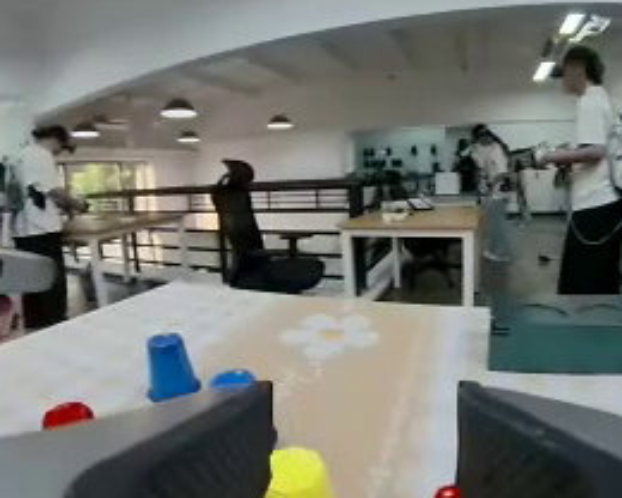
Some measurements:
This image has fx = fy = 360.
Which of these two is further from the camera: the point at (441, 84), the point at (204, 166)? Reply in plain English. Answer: The point at (204, 166).
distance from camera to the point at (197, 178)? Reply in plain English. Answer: About 5.33 m.
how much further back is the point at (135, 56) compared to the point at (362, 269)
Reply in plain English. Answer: My estimate is 0.80 m.
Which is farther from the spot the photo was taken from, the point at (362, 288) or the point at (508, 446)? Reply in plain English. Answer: That would be the point at (362, 288).
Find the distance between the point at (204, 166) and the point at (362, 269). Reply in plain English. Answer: 3.78 m
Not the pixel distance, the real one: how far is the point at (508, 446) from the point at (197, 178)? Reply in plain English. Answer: That's roughly 5.64 m.
